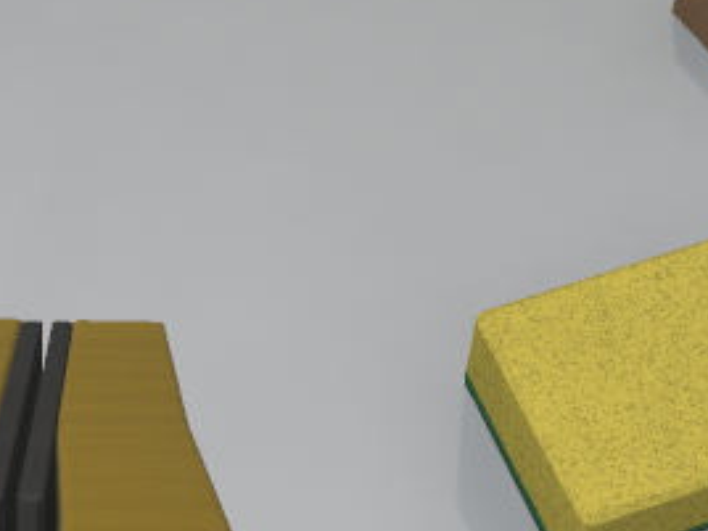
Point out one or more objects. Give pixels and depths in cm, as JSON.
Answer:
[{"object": "sponge", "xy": [690, 392], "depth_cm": 38.0}]

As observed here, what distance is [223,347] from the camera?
426 mm

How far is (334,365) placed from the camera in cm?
42.4

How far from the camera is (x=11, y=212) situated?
0.452m

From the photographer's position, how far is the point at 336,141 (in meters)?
0.473

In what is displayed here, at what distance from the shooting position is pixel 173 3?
508mm

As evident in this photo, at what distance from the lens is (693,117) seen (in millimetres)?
483
